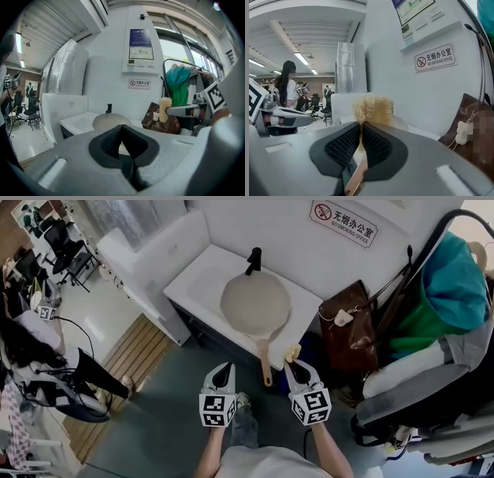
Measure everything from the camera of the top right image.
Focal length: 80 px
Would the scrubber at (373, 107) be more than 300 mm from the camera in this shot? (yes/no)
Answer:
No.
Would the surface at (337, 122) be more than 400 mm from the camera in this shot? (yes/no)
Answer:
Yes.
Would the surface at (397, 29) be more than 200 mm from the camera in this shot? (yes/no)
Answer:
Yes.
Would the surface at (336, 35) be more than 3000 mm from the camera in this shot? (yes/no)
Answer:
No.
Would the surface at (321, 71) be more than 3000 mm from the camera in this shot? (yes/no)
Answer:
Yes.
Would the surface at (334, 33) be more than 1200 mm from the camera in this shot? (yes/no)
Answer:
Yes.
